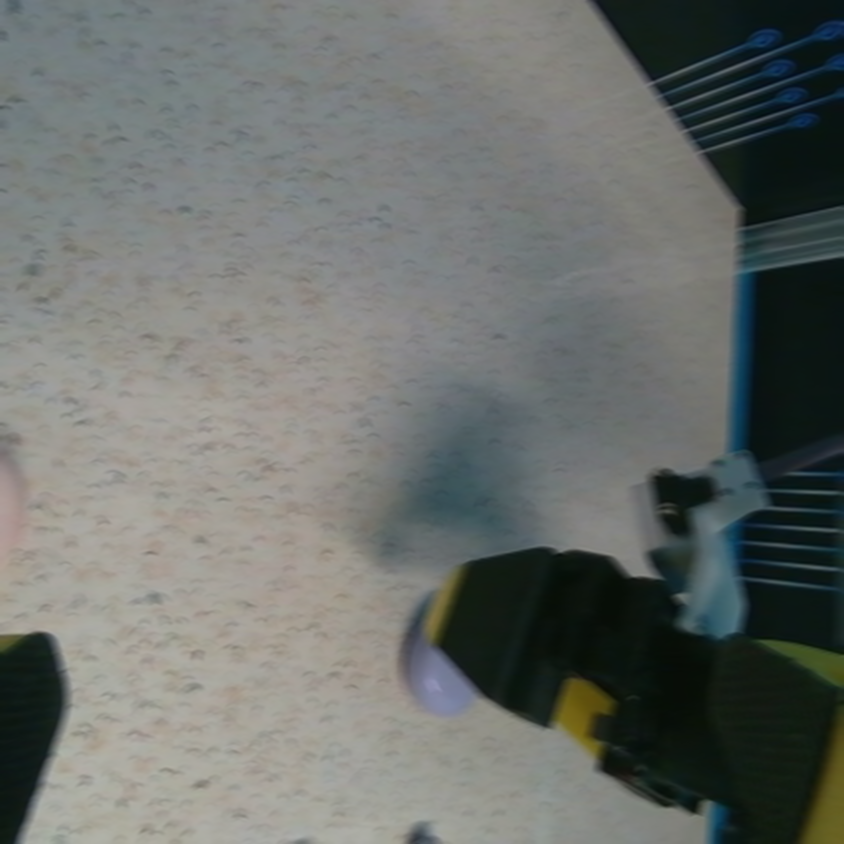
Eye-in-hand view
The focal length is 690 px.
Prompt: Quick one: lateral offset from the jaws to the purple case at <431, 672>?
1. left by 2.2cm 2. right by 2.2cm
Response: 2. right by 2.2cm

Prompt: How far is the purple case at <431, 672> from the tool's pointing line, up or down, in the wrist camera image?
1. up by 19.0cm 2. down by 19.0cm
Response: 2. down by 19.0cm

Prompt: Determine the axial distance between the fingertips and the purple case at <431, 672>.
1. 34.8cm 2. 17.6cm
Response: 2. 17.6cm

